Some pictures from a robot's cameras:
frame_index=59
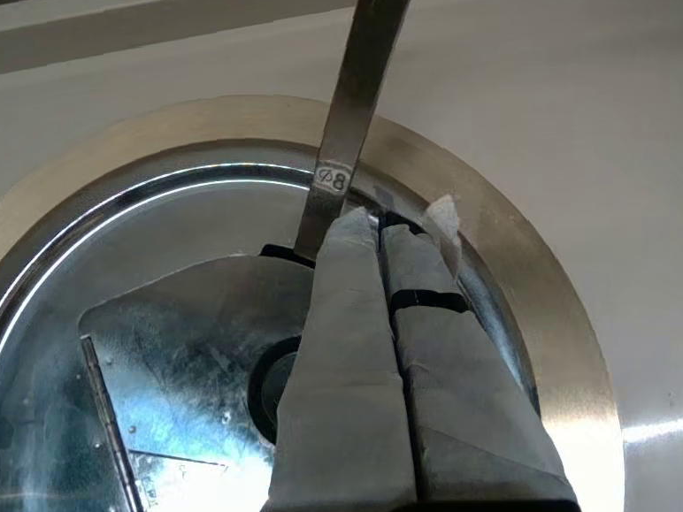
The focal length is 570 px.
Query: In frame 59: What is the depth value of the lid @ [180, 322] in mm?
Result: Approx. 232 millimetres.
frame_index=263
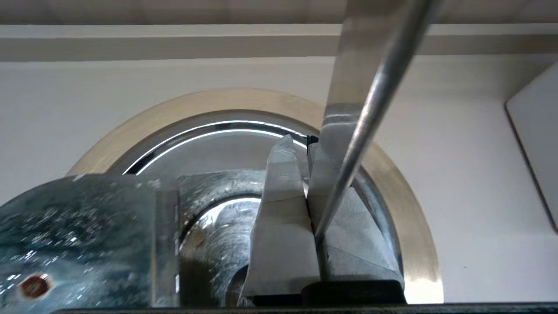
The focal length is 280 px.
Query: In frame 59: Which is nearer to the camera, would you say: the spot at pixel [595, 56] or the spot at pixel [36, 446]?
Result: The spot at pixel [36, 446].
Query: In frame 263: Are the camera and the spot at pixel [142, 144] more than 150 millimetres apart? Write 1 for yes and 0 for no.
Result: 1
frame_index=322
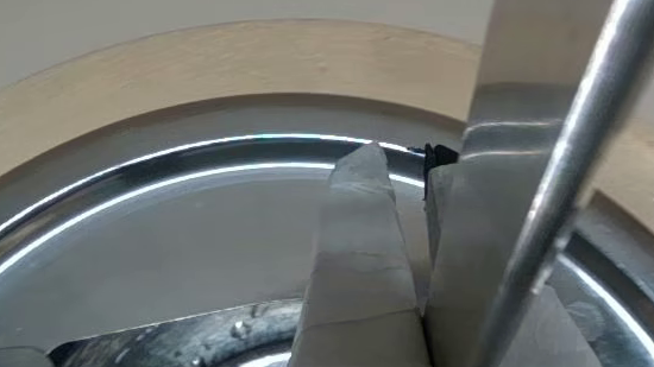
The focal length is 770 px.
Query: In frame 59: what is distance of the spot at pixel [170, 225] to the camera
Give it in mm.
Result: Approx. 243 millimetres.
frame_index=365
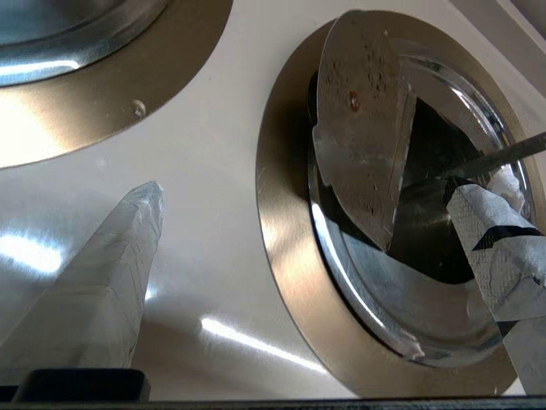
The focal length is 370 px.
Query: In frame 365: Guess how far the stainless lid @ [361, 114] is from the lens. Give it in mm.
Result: Approx. 227 millimetres.
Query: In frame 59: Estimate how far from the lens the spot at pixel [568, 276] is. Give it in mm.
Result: Approx. 232 millimetres.
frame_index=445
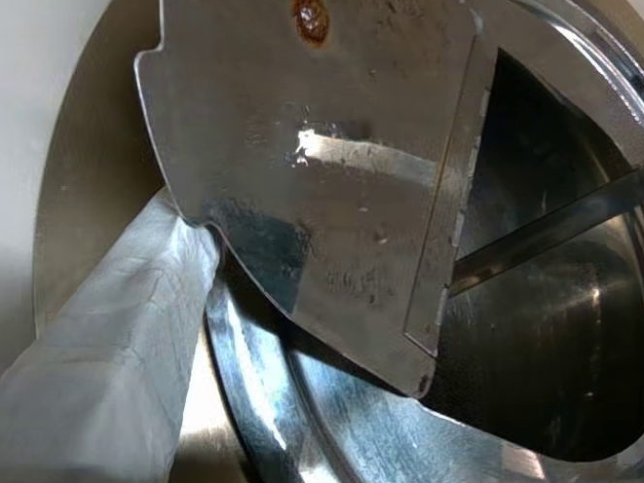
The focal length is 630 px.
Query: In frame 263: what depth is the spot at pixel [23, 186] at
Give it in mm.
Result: Approx. 209 millimetres.
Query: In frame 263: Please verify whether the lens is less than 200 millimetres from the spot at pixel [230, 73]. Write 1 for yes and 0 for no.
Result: 0
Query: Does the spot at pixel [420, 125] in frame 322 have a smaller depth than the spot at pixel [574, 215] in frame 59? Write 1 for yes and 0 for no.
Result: 1
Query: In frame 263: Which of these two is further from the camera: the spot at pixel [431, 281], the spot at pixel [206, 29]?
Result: The spot at pixel [206, 29].
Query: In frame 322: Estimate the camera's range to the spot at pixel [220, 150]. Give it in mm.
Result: Approx. 199 millimetres.
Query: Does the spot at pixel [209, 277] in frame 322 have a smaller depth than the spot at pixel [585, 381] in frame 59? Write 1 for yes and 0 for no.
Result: 1
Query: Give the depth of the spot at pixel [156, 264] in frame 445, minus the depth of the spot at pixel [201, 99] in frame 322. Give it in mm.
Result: -114 millimetres.
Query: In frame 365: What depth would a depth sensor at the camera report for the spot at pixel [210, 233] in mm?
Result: Approx. 187 millimetres.
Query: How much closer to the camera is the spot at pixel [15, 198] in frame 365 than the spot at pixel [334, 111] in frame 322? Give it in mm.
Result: 53 millimetres.
